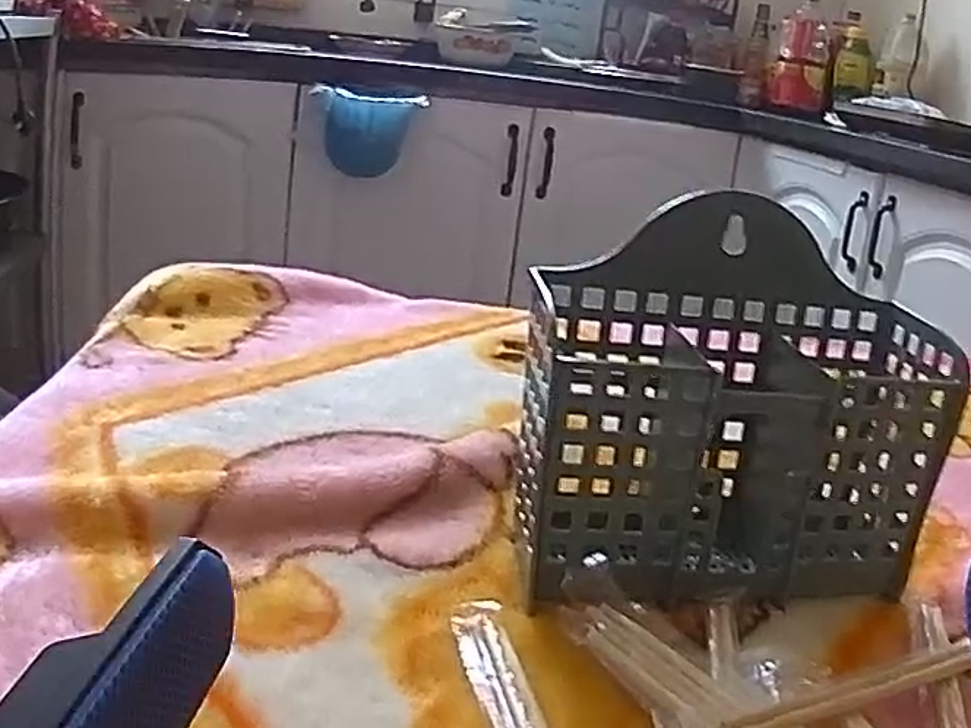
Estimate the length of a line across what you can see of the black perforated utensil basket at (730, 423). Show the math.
Actual size ≈ 17.2 cm
Edge pixels: (736, 193), (745, 593)
Size in pixels = sqrt((745 - 736)^2 + (593 - 193)^2) = 400 px
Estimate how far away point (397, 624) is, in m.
0.32
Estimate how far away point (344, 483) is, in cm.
39.4
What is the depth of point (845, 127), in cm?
138.5
